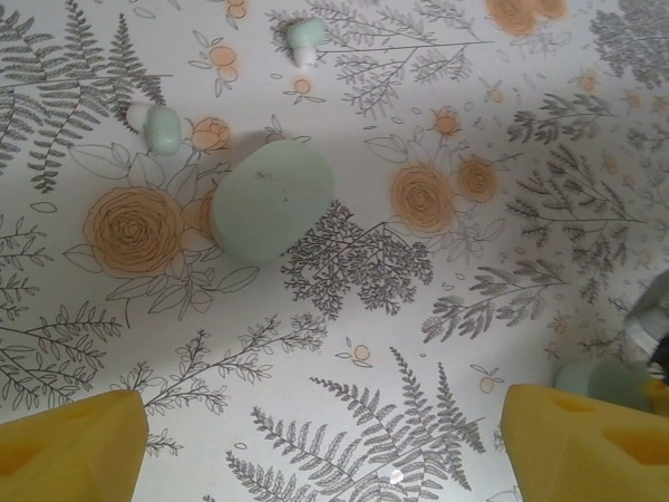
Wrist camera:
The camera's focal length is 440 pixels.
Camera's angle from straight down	25°
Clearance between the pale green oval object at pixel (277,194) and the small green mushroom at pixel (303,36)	2.3 inches
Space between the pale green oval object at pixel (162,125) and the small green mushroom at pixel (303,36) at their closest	2.9 inches
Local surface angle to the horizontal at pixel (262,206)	8°
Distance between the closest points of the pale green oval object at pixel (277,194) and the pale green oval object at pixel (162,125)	1.2 inches
